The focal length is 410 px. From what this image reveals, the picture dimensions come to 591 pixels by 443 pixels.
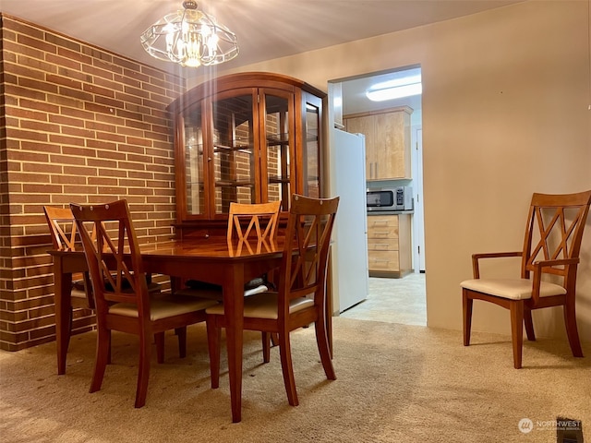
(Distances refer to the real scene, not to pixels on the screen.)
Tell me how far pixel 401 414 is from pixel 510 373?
76 cm

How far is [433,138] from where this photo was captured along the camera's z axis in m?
2.95

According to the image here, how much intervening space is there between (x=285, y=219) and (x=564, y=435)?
2.05 m

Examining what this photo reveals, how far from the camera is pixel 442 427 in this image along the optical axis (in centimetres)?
156

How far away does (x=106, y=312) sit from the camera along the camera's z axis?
192 cm

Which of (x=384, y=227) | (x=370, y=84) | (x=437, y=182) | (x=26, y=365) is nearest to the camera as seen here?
(x=26, y=365)

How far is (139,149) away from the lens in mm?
3479

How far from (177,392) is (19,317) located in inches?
57.3

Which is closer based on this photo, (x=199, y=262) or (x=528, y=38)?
(x=199, y=262)

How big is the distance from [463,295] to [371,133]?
3520 millimetres

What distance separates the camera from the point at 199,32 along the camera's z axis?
2162 mm

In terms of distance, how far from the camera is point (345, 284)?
3596 millimetres

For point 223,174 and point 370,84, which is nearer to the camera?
point 223,174

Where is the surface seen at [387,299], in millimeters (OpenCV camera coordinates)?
(898, 762, 4039)

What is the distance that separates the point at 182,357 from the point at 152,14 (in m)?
2.15

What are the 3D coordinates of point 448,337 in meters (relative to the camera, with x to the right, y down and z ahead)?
(1.00, 0.76, 2.71)

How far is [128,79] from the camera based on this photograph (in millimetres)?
3404

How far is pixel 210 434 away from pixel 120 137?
8.37ft

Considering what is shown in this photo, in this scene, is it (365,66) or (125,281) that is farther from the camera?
(365,66)

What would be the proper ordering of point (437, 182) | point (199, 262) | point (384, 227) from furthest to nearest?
point (384, 227) → point (437, 182) → point (199, 262)

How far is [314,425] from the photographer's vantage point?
1596mm

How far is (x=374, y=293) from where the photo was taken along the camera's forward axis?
4332 millimetres

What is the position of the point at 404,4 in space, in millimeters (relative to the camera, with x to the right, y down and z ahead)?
(688, -1367, 2600)
